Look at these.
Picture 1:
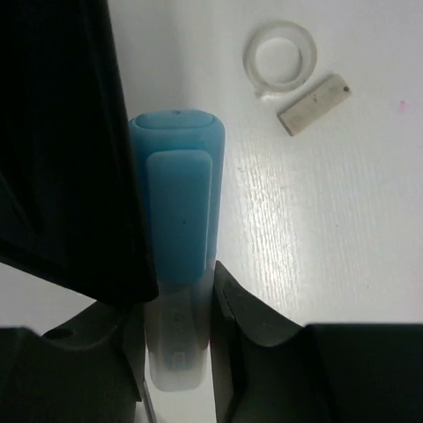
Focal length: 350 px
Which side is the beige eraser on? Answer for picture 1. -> right
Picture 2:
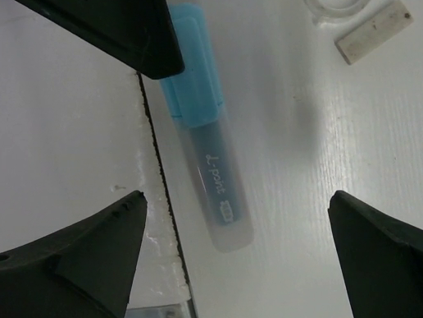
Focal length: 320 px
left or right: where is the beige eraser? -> right
